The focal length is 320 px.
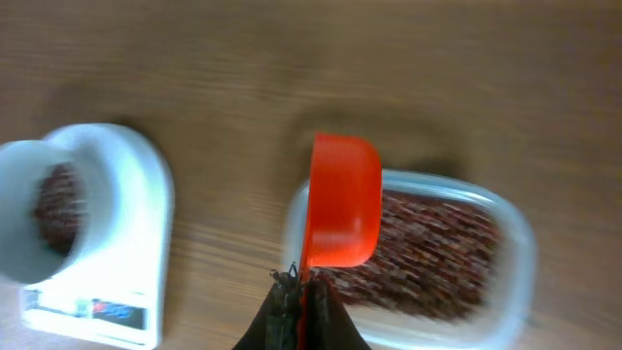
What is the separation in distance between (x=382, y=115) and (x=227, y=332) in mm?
260

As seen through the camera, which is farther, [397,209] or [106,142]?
[106,142]

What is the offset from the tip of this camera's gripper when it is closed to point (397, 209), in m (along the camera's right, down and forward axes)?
(0.068, -0.008, 0.146)

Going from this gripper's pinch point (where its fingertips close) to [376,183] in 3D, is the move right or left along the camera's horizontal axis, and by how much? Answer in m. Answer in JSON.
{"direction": "right", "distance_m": 0.029}

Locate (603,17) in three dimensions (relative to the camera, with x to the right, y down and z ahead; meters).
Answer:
(0.250, -0.133, 0.266)

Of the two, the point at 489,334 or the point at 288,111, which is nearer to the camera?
the point at 489,334

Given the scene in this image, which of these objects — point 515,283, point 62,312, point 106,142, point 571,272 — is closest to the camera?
point 515,283

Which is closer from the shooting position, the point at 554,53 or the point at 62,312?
the point at 554,53

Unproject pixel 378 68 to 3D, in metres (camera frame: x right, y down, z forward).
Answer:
(0.066, -0.100, 0.297)

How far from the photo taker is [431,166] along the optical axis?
285 millimetres

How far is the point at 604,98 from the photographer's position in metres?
0.26

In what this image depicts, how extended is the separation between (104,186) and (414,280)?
274 millimetres

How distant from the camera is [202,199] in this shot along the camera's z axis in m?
0.32

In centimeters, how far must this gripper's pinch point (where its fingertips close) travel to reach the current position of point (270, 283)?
22.7

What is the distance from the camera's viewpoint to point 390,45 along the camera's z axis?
0.30 m

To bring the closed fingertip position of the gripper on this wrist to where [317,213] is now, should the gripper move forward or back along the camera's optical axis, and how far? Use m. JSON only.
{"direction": "forward", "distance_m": 0.028}

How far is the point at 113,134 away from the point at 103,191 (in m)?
0.06

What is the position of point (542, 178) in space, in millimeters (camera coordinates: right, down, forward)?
(201, 4, 268)

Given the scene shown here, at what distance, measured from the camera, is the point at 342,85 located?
0.30 m

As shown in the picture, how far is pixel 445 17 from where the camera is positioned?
0.947 ft

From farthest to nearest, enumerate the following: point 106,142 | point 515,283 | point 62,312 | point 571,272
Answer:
point 62,312 > point 106,142 > point 571,272 > point 515,283

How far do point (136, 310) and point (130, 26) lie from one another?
11.89 inches

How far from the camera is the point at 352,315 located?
0.23 metres

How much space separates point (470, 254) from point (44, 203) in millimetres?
386

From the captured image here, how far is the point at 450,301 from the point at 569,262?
0.12 meters

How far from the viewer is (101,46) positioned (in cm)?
35.3

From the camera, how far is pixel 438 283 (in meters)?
0.23
